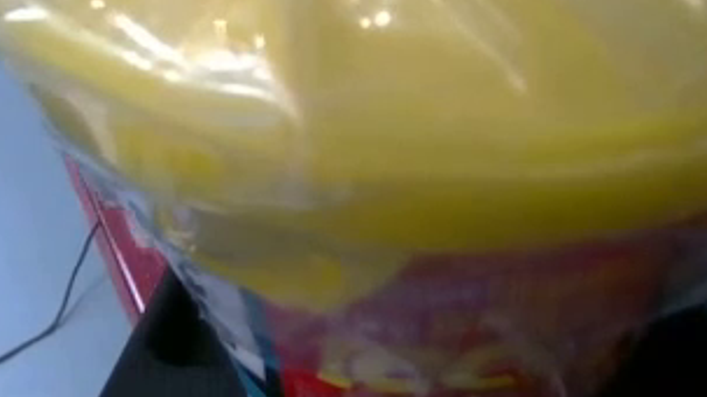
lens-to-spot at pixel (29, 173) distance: 1.33 m
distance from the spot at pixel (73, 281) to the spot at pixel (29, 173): 0.24 m
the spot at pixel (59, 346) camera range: 1.16 m
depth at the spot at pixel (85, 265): 1.24 m
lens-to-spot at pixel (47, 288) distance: 1.21 m
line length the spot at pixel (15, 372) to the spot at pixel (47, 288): 0.14 m
